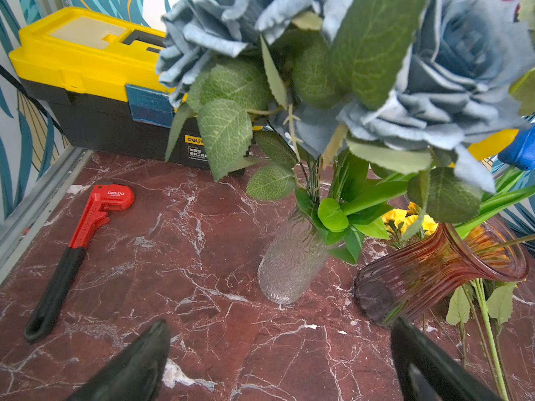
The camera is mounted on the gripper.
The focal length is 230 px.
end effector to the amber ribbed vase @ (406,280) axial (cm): 18
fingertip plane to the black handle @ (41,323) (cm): 11
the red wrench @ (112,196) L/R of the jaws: left
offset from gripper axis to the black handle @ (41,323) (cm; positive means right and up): (-28, -15)
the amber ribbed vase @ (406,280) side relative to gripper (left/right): right
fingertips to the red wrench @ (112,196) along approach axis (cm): 27
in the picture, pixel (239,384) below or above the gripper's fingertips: below
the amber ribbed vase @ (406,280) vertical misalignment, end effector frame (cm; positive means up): -16
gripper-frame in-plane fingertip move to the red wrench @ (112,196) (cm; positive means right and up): (-28, -7)
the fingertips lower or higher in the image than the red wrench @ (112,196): lower
